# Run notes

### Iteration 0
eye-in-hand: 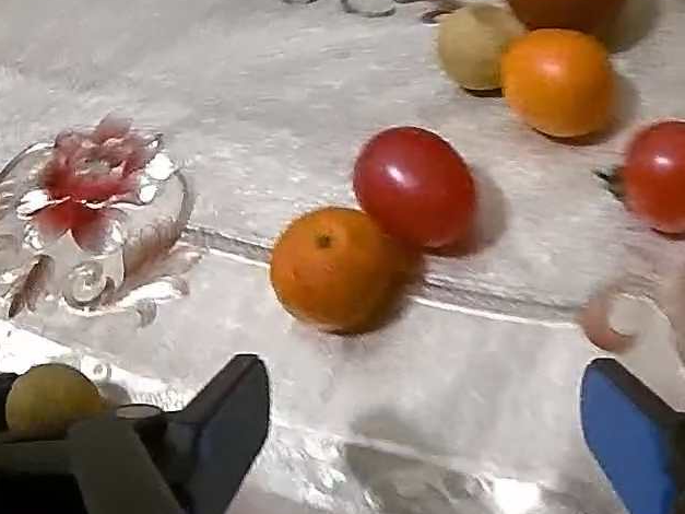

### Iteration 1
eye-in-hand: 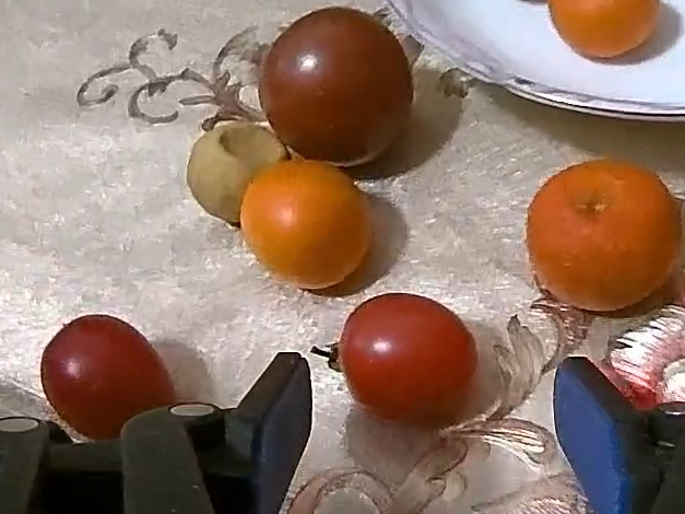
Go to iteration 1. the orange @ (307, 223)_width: 0.034 m
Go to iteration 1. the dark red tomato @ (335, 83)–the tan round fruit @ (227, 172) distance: 0.036 m
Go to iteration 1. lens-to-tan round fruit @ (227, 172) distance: 0.204 m
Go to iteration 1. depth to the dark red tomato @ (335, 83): 0.201 m
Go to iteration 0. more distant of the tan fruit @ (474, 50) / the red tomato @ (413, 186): the tan fruit
